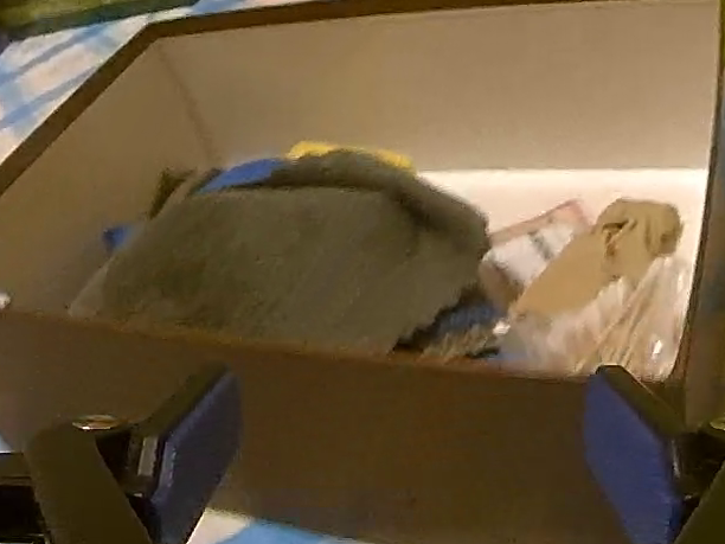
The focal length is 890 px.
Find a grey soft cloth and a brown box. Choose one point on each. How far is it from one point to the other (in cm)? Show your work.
Grey soft cloth: pixel (344, 251), depth ≈ 37.1 cm
Brown box: pixel (508, 96), depth ≈ 46.9 cm
Difference in the image plane ≈ 10.8 cm
Depth difference = 46.9 - 37.1 = 9.8 cm
Straight-line distance = sqrt(difference in the image plane^2 + depth difference^2) = sqrt(10.8^2 + 9.8^2) = 14.6 cm
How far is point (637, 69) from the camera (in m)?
0.433
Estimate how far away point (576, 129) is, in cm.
46.8
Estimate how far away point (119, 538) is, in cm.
7.1
